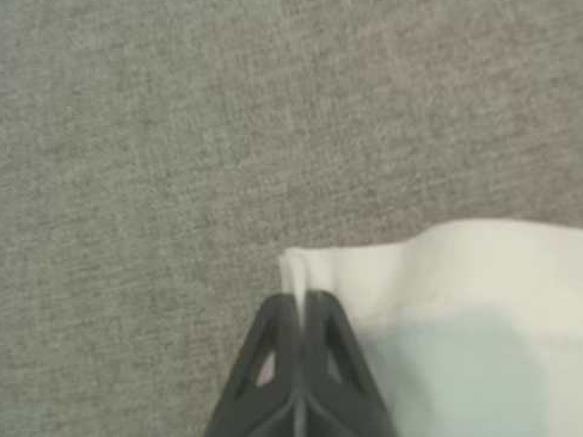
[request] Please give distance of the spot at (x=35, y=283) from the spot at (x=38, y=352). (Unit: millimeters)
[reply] 13 mm.
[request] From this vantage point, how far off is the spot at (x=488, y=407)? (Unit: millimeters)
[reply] 84 mm.
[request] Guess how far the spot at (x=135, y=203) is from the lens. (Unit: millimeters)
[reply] 109 mm.
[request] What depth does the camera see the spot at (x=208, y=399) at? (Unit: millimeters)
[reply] 94 mm.
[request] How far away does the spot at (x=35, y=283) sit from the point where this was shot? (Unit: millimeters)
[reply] 108 mm.
